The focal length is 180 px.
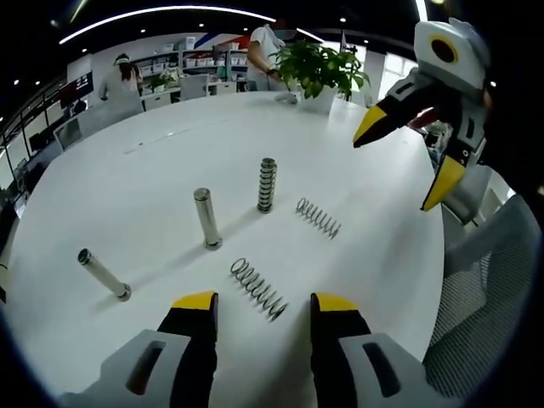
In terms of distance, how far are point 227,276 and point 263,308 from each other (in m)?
0.04

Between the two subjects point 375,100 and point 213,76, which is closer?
point 213,76

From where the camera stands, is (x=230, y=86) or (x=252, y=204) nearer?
(x=252, y=204)

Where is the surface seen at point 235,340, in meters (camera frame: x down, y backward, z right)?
(0.088, -0.099, -0.022)

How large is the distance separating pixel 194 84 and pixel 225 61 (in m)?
1.83

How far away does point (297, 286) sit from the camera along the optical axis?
0.13 m

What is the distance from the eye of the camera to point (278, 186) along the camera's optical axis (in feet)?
0.75

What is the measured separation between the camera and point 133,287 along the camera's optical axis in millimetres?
112

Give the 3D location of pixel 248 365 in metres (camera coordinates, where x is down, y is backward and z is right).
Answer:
(0.101, -0.086, -0.012)

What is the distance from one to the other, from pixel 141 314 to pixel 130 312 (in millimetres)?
12

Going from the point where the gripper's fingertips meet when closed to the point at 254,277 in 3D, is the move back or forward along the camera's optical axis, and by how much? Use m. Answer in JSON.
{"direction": "forward", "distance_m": 0.021}

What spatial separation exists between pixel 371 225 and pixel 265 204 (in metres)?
0.13

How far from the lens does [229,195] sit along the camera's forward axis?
0.21 meters

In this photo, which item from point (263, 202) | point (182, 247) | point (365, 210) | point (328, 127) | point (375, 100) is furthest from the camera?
point (375, 100)

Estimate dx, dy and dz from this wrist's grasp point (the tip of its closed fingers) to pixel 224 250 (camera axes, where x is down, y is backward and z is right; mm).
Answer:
(-25, -38, -41)

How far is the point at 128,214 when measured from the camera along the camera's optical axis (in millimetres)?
171

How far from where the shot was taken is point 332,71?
18.74 inches

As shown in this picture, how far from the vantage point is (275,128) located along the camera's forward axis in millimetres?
410

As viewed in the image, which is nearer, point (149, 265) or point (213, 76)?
point (149, 265)

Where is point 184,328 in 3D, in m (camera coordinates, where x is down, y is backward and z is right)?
(0.051, -0.061, -0.036)

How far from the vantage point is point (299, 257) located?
0.15 m

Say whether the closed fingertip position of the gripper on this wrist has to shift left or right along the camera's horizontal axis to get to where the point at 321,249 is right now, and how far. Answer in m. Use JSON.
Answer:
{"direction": "right", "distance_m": 0.047}

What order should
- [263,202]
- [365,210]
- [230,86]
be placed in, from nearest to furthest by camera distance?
[263,202] < [365,210] < [230,86]

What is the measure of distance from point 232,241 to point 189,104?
83.0cm

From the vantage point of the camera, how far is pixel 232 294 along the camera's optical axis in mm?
124

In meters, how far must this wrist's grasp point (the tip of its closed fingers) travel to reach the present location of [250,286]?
0.02

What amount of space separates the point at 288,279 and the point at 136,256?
143 mm
